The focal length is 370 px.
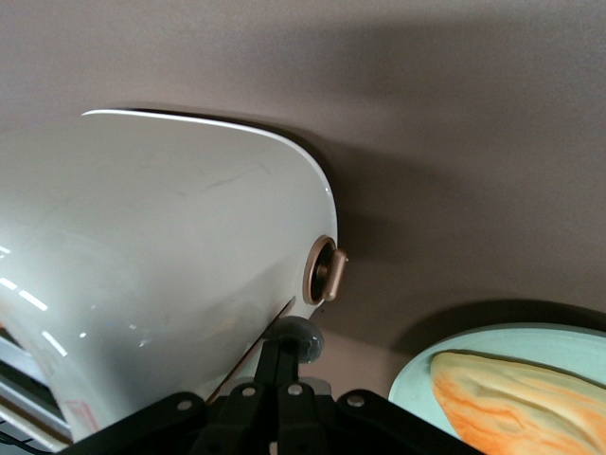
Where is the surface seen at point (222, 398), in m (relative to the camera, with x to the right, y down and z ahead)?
(-0.026, 0.052, 0.111)

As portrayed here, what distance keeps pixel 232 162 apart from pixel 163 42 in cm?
12.7

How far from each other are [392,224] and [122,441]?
0.176 meters

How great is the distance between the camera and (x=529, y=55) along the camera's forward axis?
160 millimetres

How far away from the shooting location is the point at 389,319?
10.04 inches

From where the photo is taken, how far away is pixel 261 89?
0.729ft

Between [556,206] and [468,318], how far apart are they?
8.6cm

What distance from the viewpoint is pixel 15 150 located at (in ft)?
0.563

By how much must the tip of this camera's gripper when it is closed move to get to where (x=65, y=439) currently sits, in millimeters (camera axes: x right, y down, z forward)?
(-100, 43, 10)

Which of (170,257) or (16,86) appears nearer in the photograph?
(170,257)

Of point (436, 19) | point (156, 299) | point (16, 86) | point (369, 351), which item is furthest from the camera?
point (16, 86)

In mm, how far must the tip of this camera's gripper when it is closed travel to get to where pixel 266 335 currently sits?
11

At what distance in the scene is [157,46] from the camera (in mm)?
241

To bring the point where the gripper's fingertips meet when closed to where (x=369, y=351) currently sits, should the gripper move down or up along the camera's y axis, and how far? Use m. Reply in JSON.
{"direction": "down", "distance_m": 0.040}

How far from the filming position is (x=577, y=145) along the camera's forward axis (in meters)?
0.166

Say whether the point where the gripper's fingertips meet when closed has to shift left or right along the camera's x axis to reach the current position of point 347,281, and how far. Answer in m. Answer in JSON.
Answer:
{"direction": "right", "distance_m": 0.038}

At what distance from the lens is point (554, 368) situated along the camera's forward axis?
0.211m

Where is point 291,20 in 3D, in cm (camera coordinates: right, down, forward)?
(-0.9, -11.3, 19.7)

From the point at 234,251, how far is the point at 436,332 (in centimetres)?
16.3

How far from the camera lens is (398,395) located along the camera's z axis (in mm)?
259

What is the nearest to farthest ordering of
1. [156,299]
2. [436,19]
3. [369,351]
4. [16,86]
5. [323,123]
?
[156,299]
[436,19]
[323,123]
[369,351]
[16,86]

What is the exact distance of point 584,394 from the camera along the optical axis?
197 mm

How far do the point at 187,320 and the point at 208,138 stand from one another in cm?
10.6

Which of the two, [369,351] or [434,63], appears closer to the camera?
[434,63]

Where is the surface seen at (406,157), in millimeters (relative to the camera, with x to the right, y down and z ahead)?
(55, -39, 202)

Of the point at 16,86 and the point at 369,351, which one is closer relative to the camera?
the point at 369,351

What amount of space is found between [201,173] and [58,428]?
0.133 meters
